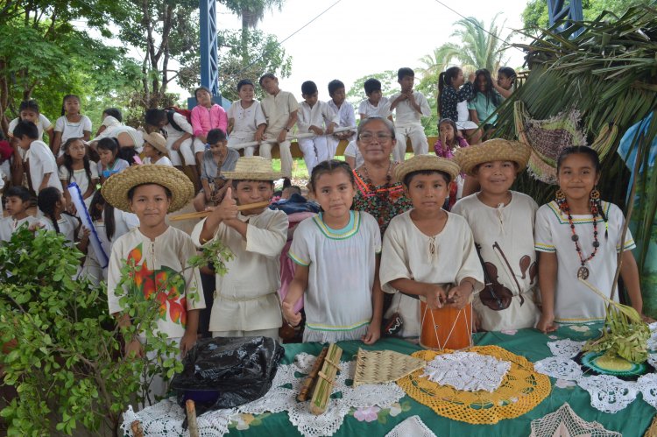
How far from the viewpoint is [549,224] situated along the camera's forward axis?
8.36 feet

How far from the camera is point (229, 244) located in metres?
2.75

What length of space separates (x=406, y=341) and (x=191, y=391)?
1.04 m

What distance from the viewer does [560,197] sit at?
2.58m

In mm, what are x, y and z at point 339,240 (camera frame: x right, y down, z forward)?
(55, 110, 2475)

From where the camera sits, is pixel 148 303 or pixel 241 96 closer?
pixel 148 303

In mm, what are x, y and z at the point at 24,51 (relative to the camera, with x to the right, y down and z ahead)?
(-5438, -2998, 8844)

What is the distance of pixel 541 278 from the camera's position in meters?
2.55

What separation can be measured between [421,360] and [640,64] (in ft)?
6.16

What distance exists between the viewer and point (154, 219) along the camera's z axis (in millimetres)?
2650

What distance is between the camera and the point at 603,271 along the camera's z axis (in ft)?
8.15

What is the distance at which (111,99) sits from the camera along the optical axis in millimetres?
18453

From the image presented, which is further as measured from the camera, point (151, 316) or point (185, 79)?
point (185, 79)

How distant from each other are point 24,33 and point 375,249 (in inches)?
356

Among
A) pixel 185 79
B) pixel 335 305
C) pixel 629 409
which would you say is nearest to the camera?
pixel 629 409

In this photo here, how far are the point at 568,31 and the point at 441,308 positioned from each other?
2116 mm

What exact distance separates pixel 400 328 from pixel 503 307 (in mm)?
547

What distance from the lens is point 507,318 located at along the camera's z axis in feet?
8.27

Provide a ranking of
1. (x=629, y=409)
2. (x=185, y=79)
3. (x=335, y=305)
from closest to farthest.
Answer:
(x=629, y=409) < (x=335, y=305) < (x=185, y=79)

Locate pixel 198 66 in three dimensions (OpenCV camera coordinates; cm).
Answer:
(-470, -551, 1784)

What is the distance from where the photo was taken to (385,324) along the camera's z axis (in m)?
2.51

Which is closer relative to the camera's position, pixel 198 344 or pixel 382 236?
pixel 198 344

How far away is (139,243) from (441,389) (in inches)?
67.9
